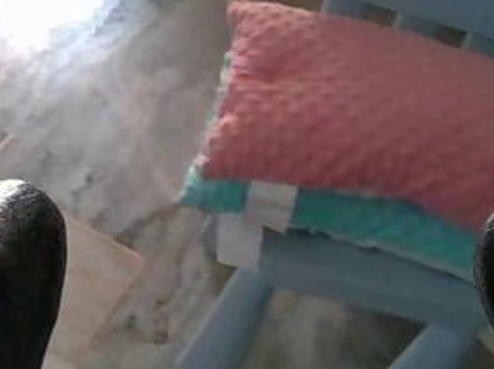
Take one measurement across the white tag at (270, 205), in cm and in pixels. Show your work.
Actual size ≈ 4.6 cm
Endpoints: (247, 201), (291, 210)
Apparent size = √((291 - 247)² + (210 - 201)²) = 45 px
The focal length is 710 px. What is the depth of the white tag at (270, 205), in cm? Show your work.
Depth = focal length · actual size / apparent size = 710 · 4.6 / 45 = 72.6 cm
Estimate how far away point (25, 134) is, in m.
1.218
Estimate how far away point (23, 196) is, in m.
0.097
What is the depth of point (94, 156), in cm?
122.0
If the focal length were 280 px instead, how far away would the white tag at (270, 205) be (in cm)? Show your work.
Depth = focal length · actual size / apparent size = 280 · 4.6 / 45 = 28.6 cm
